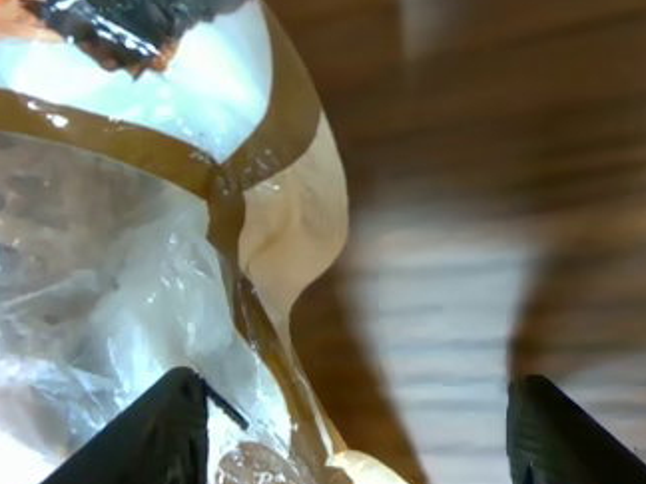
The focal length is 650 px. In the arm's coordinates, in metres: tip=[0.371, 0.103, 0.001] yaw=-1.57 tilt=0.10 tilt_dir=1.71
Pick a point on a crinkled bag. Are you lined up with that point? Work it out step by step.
Crinkled bag: at (44, 228)
Going straight down, the gripper lands at: (378, 361)
Gap right in the image ≈ -0.045 m
Gap up in the image ≈ 0.026 m
Image right, in the arm's axes = (cos(yaw), sin(yaw)) = (cos(-1.57), sin(-1.57)) = (0.001, -1.000)
Image up, in the arm's axes = (-sin(yaw), cos(yaw)) = (1.000, 0.001)
Move = gap right * image right + gap up * image up = -0.045 * (0.001, -1.000) + 0.026 * (1.000, 0.001) = (0.026, 0.045) m
New position = tip + move = (0.371, 0.103) + (0.026, 0.045) = (0.397, 0.148) m
Length of the move = sqrt(0.026^2 + 0.045^2) = 0.052 m
Lined up (within 0.02 m)? 0.052 >= 0.02, so no
